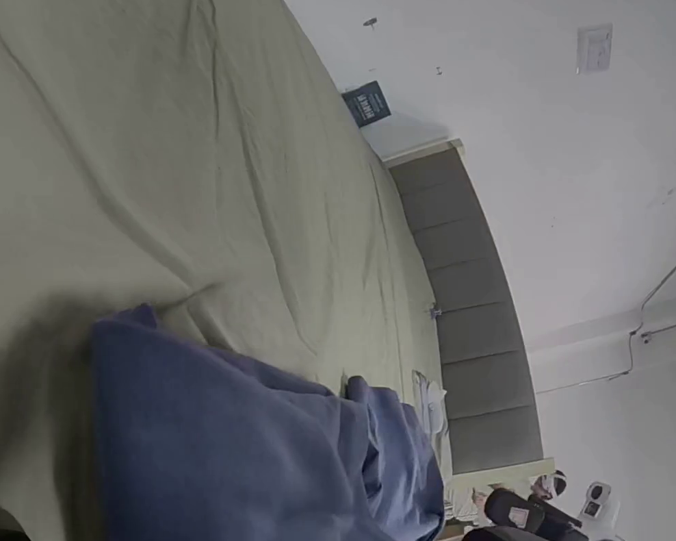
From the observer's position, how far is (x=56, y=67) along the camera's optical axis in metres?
0.114

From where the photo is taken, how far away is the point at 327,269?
1.249 feet

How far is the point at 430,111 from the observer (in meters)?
1.394

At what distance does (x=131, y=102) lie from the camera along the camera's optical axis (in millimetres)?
156

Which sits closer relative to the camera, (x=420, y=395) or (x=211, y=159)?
(x=211, y=159)

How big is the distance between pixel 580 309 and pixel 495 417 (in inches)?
122.36

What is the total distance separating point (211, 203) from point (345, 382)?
0.216 m

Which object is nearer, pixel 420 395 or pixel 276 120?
pixel 276 120

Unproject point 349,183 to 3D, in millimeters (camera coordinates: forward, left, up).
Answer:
(636, -21, 143)

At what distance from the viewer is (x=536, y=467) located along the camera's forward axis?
3.126 ft

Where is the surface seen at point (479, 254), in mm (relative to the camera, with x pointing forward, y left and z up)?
(1258, -467, 65)

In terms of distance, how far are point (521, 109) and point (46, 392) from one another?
1.716 meters

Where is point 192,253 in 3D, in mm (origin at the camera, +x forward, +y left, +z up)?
(170, 66, 9)

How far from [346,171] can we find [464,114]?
1019 mm

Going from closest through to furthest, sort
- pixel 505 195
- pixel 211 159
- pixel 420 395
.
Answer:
pixel 211 159 < pixel 420 395 < pixel 505 195

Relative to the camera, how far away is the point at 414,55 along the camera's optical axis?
116.5cm

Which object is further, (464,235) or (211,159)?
(464,235)

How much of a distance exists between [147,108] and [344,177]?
18.22 inches

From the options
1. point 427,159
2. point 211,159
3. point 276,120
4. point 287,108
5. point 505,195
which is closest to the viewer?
point 211,159

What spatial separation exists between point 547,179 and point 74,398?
2.145m

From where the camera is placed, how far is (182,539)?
0.207ft

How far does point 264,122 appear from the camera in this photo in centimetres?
33.0

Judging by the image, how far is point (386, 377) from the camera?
54.2cm
